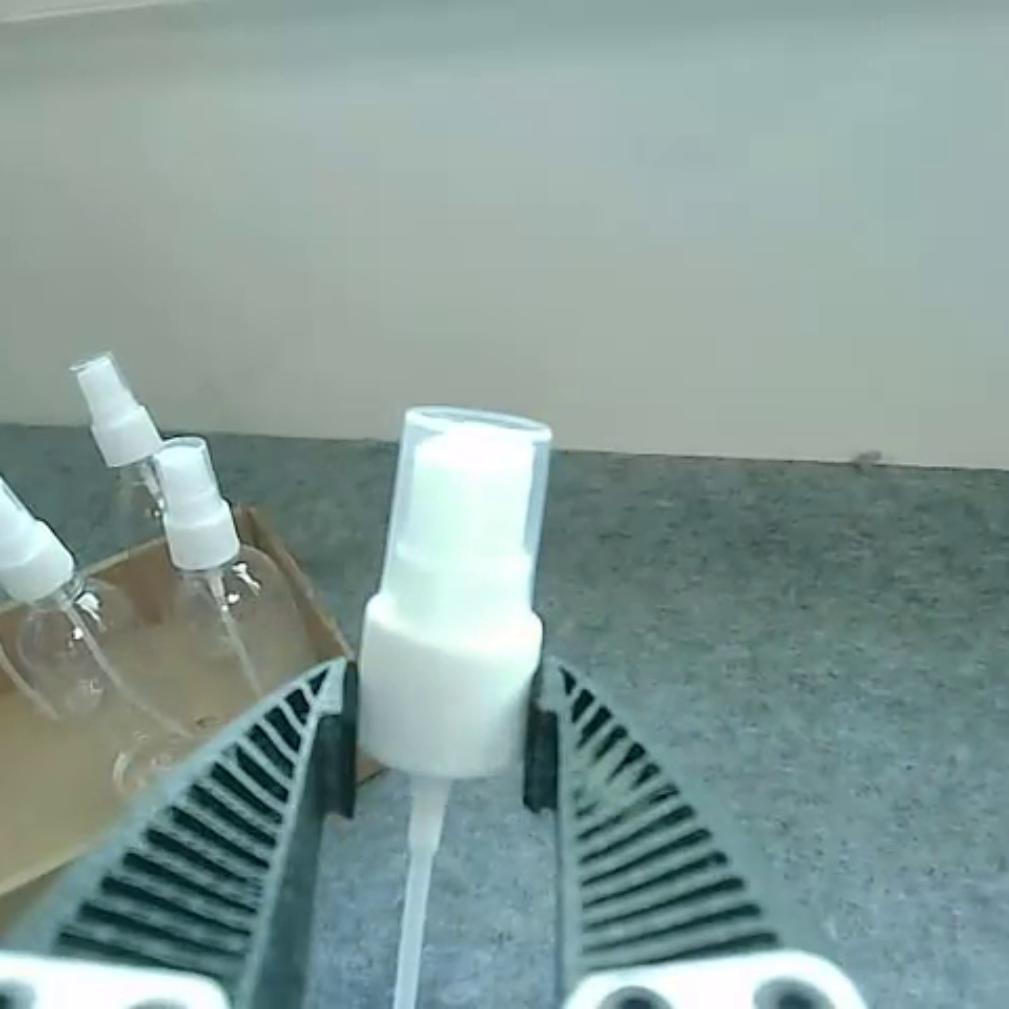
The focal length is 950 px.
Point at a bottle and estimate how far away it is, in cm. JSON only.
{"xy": [127, 436], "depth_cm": 36.3}
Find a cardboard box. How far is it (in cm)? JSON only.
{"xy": [11, 820], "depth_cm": 37.7}
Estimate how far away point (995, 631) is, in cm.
37.7
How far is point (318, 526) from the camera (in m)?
0.498
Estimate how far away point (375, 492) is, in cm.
51.4
